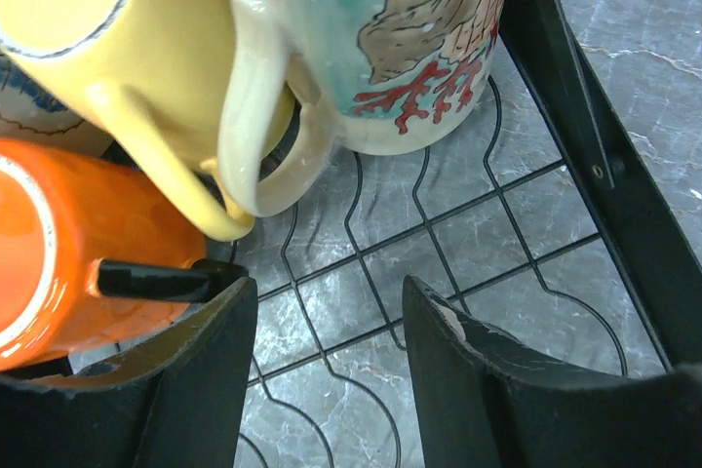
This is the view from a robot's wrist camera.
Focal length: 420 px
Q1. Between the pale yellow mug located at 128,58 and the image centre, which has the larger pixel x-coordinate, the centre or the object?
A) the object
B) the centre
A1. B)

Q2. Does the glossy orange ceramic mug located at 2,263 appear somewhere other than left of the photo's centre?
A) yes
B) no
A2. B)

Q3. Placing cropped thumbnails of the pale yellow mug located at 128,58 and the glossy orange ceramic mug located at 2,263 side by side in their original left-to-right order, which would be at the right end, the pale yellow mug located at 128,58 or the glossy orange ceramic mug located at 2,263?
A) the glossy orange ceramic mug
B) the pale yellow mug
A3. B)

